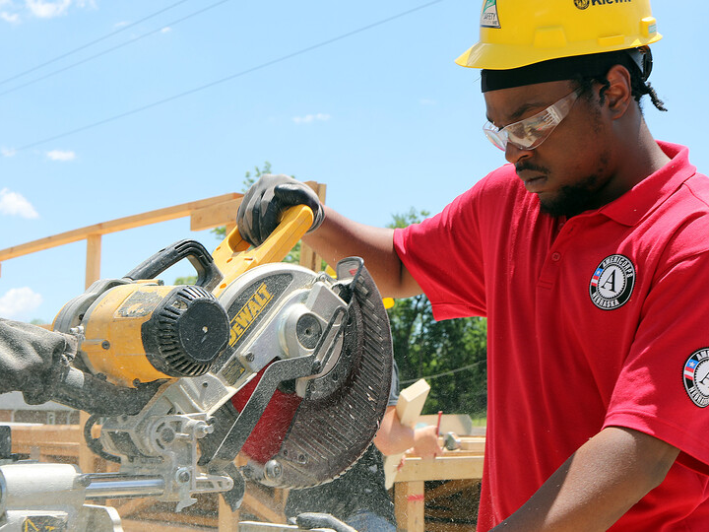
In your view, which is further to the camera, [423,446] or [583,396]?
[423,446]

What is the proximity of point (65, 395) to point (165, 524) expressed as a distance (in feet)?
9.79

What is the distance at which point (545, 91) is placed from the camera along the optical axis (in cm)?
153

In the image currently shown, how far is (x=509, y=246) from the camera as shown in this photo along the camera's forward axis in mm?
1734

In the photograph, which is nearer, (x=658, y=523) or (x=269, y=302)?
(x=658, y=523)

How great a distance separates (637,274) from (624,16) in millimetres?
519

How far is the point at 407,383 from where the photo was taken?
91.2ft

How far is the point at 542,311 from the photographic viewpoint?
1.57m

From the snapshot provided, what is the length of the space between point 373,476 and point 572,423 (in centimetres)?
164

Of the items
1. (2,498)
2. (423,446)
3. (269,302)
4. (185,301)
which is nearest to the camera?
(2,498)

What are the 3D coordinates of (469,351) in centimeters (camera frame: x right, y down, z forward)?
(385, 286, 2704)

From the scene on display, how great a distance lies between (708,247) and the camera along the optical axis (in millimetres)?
1301

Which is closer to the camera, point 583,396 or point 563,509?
point 563,509

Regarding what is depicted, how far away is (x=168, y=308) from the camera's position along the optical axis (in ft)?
4.50

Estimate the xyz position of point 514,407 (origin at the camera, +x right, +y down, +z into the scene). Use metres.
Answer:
(0.32, 0.28, 1.62)

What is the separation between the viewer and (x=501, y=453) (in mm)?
1639

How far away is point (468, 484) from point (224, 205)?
88.7 inches

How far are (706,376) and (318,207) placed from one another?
3.23 feet

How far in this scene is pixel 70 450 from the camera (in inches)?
202

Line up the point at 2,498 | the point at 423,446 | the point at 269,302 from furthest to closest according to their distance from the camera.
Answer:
the point at 423,446
the point at 269,302
the point at 2,498

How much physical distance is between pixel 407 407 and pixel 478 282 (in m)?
1.44

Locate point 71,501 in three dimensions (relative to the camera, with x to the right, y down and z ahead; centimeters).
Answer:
(-45, 37, 124)

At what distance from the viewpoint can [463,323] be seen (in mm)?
27990
